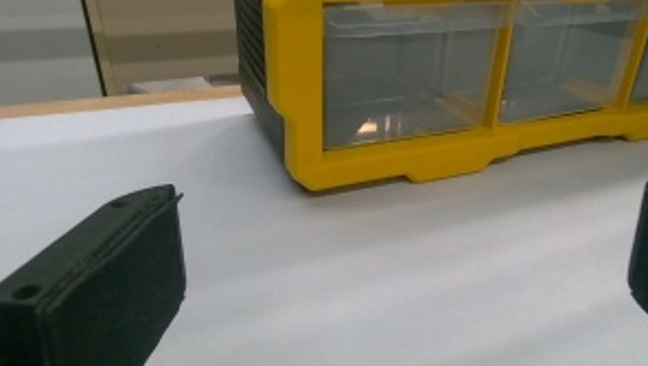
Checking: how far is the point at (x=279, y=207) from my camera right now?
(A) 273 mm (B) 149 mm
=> A
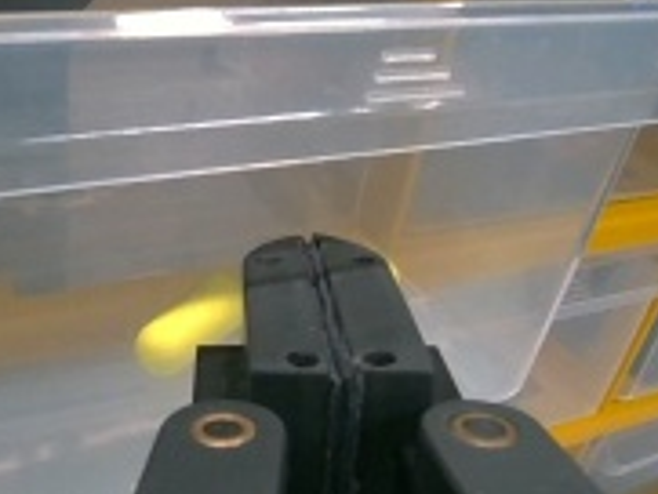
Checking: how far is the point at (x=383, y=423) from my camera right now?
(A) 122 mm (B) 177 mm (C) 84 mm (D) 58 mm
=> C
